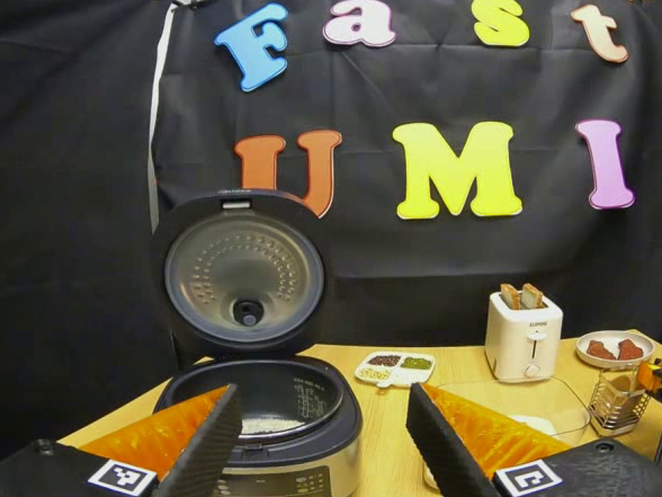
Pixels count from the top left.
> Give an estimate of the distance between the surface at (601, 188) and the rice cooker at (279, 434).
96.9 centimeters.
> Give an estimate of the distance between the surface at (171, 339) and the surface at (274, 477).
97.2 centimeters.
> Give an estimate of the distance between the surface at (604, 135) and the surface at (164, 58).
139.9 centimeters.
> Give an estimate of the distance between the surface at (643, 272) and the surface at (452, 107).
75.2 centimeters.
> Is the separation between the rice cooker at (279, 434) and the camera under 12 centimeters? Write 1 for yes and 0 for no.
0
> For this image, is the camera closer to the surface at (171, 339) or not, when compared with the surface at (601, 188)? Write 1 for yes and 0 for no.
0
